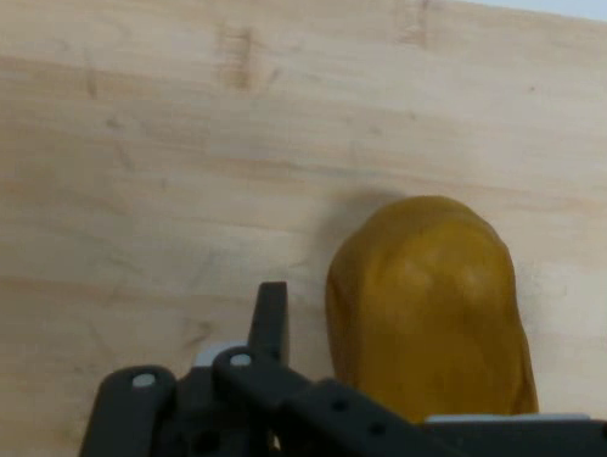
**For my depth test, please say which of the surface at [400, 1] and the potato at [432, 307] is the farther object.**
The surface at [400, 1].

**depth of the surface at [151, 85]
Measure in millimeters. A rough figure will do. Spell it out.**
Two hundred thirty-eight millimetres.

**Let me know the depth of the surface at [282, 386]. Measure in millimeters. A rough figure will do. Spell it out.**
One hundred twenty-six millimetres.

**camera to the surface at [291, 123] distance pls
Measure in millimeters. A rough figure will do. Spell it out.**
Two hundred forty millimetres.

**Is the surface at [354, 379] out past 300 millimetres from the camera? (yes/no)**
No.

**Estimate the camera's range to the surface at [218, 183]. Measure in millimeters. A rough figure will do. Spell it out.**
Two hundred thirty-four millimetres.

